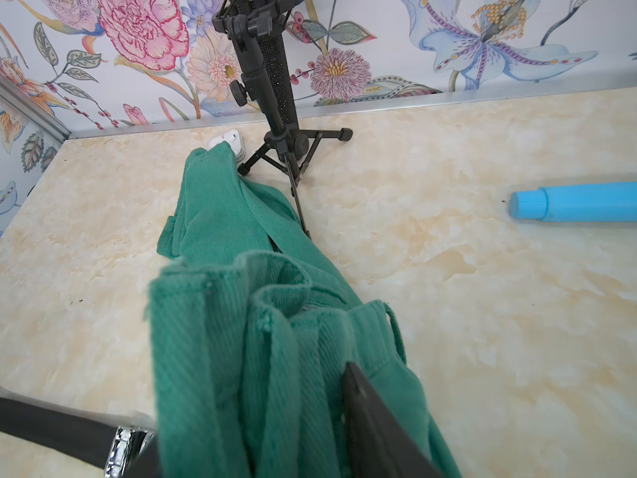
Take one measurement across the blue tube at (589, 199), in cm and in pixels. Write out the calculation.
Real span ≈ 3.1 cm
Edge pixels: (589, 184), (590, 221)
Apparent span = √((590 - 589)² + (221 - 184)²) = 37 px
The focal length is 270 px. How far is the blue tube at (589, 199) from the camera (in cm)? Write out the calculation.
Depth = focal length · real span / apparent span = 270 · 3.1 / 37 = 22.6 cm
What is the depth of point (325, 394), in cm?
7.6
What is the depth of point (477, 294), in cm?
25.2
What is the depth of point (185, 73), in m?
0.461
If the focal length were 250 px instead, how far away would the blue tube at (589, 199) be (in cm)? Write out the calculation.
Depth = focal length · real span / apparent span = 250 · 3.1 / 37 = 20.9 cm
